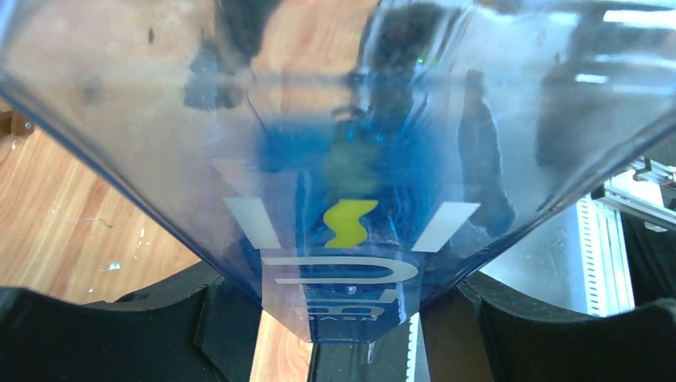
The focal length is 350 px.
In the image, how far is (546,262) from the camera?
0.594 m

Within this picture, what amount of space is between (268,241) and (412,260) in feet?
0.106

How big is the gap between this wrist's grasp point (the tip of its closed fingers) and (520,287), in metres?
0.519

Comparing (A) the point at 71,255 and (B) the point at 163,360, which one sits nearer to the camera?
(B) the point at 163,360

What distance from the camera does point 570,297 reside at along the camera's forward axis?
1.938 feet

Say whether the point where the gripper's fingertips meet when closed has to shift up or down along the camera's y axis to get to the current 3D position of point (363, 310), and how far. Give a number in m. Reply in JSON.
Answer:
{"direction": "down", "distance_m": 0.021}

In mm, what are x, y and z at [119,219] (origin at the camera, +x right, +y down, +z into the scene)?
(-239, 26, 363)

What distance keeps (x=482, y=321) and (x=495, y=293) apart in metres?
0.013

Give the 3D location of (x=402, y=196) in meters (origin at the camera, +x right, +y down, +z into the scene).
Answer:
(0.010, 0.000, 0.059)

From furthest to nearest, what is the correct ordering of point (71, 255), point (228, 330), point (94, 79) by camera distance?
point (71, 255)
point (228, 330)
point (94, 79)

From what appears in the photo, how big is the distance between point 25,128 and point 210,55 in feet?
1.452

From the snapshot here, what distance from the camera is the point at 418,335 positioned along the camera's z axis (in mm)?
450

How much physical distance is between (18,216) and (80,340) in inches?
15.71

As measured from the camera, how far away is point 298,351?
392 mm

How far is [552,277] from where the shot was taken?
1.932 feet

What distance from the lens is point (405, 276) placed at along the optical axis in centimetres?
8.7

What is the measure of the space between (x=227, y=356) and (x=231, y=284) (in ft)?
0.069

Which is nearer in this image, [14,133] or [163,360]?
[163,360]

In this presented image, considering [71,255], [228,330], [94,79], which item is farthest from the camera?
[71,255]

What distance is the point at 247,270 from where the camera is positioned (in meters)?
0.084

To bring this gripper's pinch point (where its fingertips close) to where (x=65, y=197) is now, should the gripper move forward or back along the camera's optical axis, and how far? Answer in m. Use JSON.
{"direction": "forward", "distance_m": 0.201}

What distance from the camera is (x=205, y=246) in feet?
0.238

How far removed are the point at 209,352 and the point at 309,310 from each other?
0.132 ft

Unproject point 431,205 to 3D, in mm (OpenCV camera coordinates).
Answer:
(15, 2, 60)

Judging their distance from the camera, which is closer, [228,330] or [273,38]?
[273,38]

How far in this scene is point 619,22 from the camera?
0.044 meters

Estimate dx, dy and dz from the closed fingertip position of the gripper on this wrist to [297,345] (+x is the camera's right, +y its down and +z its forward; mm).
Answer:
(-53, 155, 244)
